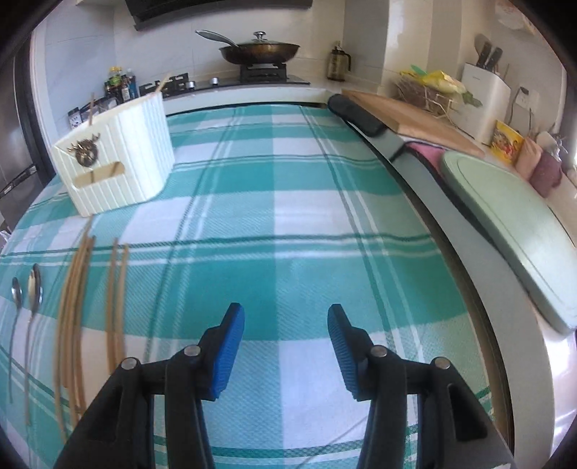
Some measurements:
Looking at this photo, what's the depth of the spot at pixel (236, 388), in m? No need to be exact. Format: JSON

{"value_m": 0.12}

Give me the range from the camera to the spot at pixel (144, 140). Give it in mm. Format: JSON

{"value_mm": 199}

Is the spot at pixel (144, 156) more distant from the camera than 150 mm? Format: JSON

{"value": true}

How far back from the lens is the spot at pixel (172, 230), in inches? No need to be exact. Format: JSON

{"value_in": 8}

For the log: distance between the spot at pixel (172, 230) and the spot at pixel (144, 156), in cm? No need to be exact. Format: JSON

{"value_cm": 10}

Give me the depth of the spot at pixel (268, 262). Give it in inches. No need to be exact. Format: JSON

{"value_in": 7}

